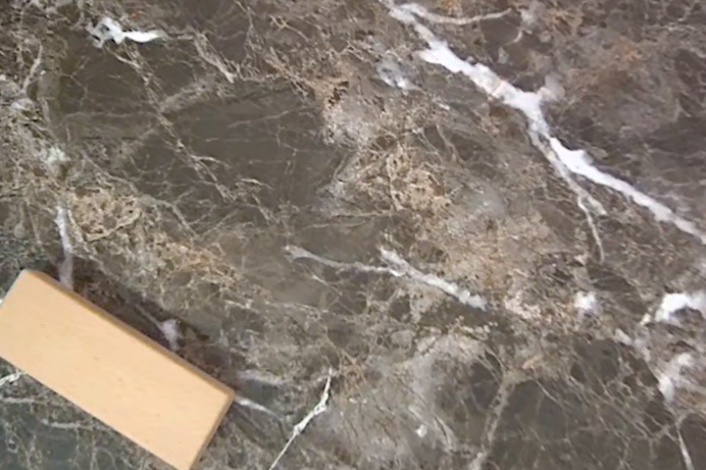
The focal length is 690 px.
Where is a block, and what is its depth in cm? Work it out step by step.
Pixel: (155, 400)
Edge pixels: (1, 304), (212, 435)
Size in the image = sqrt((212 - 1)**2 + (435 - 304)**2) = 248 px
Physical size ~ 8.9 cm
Depth = focal length * physical size / size in the image = 690 * 8.9 / 248 = 24.8 cm
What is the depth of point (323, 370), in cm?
26.8
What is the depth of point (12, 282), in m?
0.267
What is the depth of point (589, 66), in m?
0.298
